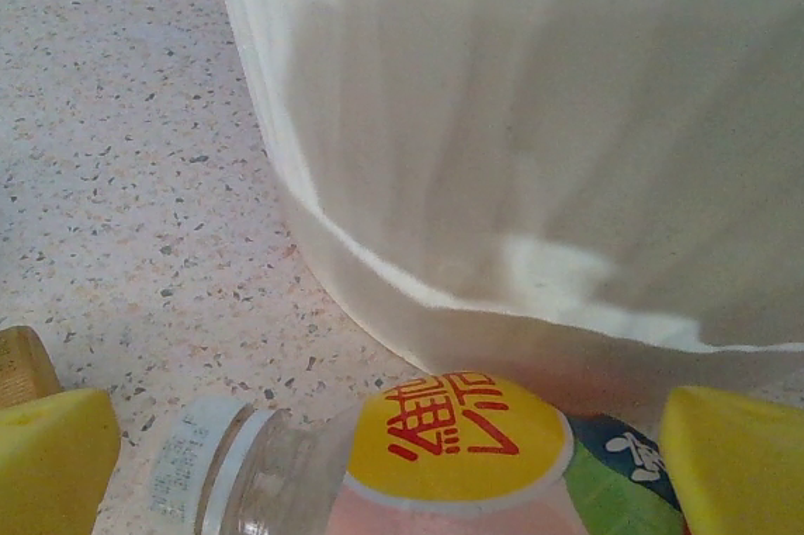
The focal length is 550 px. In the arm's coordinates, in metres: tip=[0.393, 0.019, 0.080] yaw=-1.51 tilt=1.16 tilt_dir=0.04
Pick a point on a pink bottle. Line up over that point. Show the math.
Pink bottle: at (392, 509)
Going straight down, the gripper lands at: (383, 439)
Error right in the picture ~ 0.002 m
Error up in the picture ~ -0.013 m
Picture right, in the arm's axes = (cos(yaw), sin(yaw)) = (cos(-1.51), sin(-1.51)) = (0.061, -0.998)
Picture up, in the arm's axes = (-sin(yaw), cos(yaw)) = (0.998, 0.061)
Move = error right * picture right + error up * picture up = 0.002 * (0.061, -0.998) + (-0.013) * (0.998, 0.061) = (-0.013, -0.003) m
Target = tip + move = (0.393, 0.019) + (-0.013, -0.003) = (0.380, 0.016) m
Length of the move = sqrt((-0.013)**2 + (-0.003)**2) = 0.013 m
Already lined up (within 0.02 m)? 0.013 < 0.02, so yes
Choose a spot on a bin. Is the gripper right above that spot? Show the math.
Bin: at (517, 83)
Going straight down, the gripper lands at: (383, 439)
Error right in the picture ~ 0.015 m
Error up in the picture ~ 0.025 m
Picture right, in the arm's axes = (cos(yaw), sin(yaw)) = (cos(-1.51), sin(-1.51)) = (0.061, -0.998)
Picture up, in the arm's axes = (-sin(yaw), cos(yaw)) = (0.998, 0.061)
Move = error right * picture right + error up * picture up = 0.015 * (0.061, -0.998) + 0.025 * (0.998, 0.061) = (0.026, -0.013) m
Target = tip + move = (0.393, 0.019) + (0.026, -0.013) = (0.419, 0.006) m
Length of the move = sqrt(0.026**2 + (-0.013)**2) = 0.029 m
Lined up (within 0.02 m)? 0.029 >= 0.02, so no
